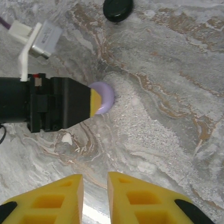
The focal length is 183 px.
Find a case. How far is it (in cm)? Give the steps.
Location: (105, 96)
Opposite edges: (100, 82), (106, 112)
Apparent span = √((106 − 100)² + (112 − 82)²) = 31 px
Physical span ≈ 4.5 cm
Distance = focal length × physical span / apparent span = 183 × 4.5 / 31 = 26.6 cm
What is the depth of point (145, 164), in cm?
24.7
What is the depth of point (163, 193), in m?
0.067
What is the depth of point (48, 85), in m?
0.202
